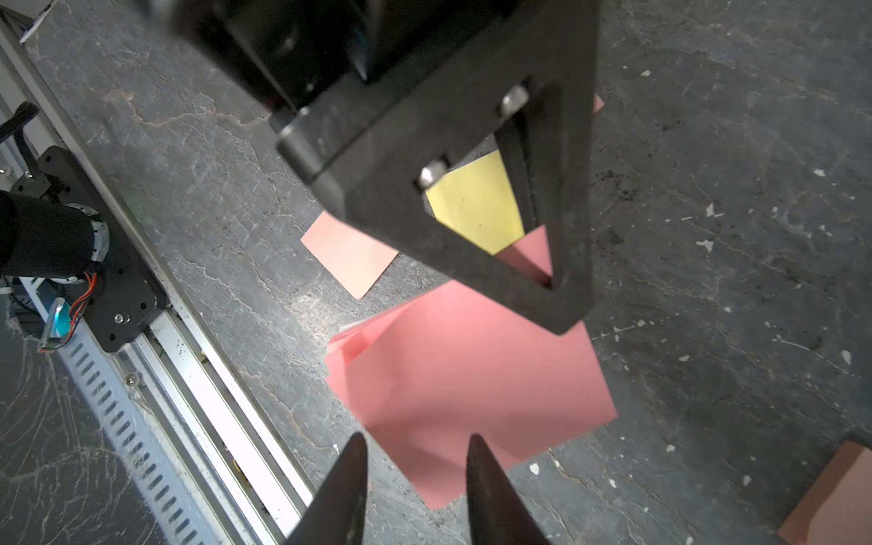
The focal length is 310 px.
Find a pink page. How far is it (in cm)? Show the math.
Pixel: (349, 262)
Opposite edges: (312, 223), (379, 276)
Size in the image = sqrt((379 - 312)^2 + (276 - 223)^2) = 85 px
Actual size: about 7.4 cm
Distance = focal length * actual size / size in the image = 310 * 7.4 / 85 = 27.0 cm
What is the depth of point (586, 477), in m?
0.231
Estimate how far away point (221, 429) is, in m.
0.269
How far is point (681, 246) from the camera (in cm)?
23.2
